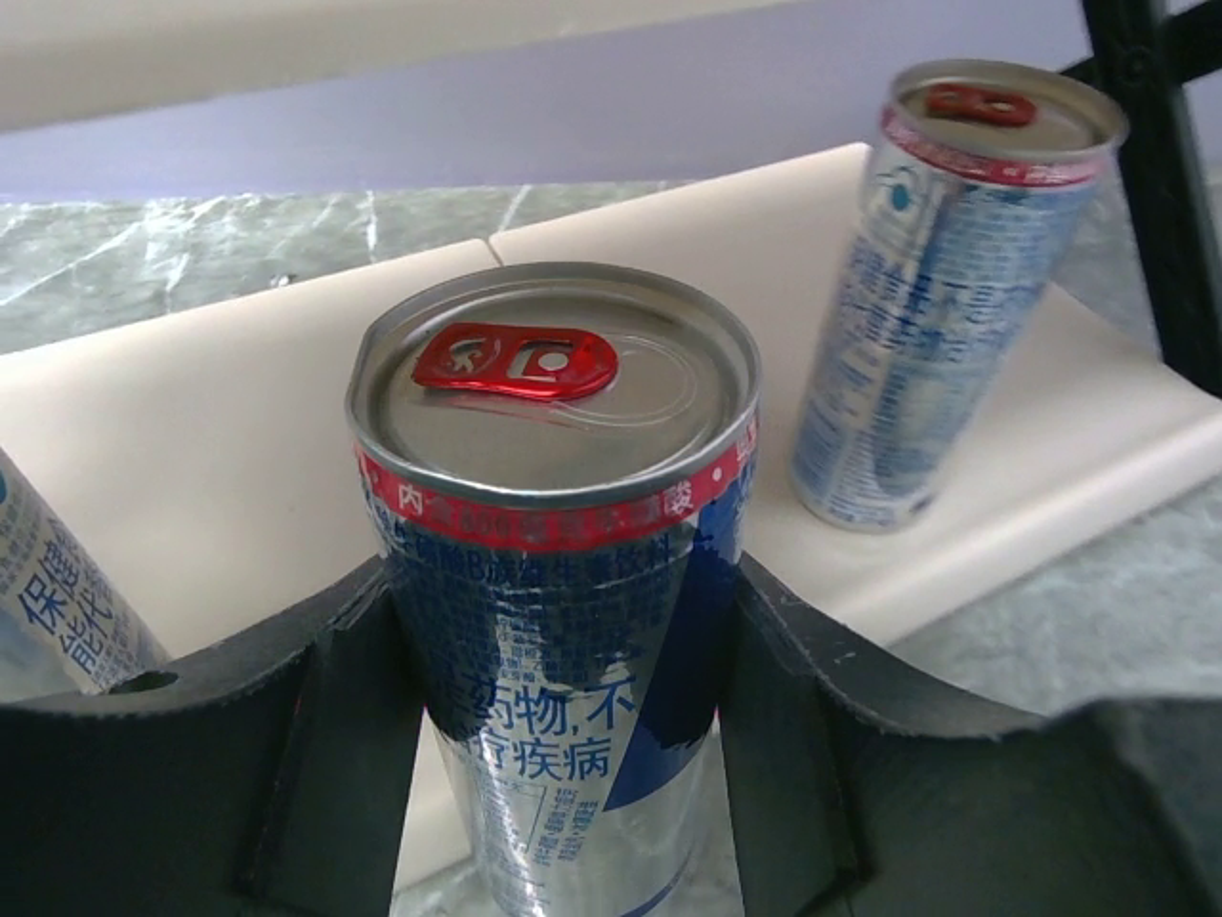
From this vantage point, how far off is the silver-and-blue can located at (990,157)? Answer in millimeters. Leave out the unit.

157

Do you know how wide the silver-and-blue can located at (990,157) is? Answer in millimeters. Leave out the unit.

48

